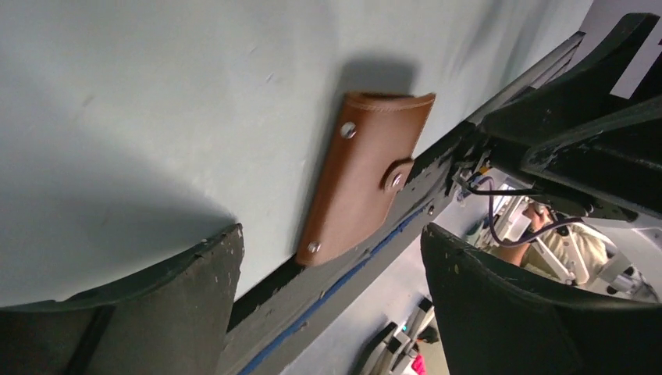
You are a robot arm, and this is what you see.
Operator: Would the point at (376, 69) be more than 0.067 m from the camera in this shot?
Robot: Yes.
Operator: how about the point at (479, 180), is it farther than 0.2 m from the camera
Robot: Yes.
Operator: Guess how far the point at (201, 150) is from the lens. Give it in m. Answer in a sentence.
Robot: It's 0.114 m away.
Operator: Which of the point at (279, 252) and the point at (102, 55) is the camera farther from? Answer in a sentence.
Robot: The point at (279, 252) is the farther one.
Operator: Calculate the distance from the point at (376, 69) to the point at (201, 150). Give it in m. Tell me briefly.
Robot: 0.096 m or so.
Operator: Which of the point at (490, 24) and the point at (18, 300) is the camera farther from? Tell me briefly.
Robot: Looks like the point at (490, 24).
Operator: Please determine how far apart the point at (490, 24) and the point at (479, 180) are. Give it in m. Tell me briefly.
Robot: Somewhere around 0.254 m.
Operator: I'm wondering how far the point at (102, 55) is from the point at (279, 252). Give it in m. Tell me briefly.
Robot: approx 0.130 m
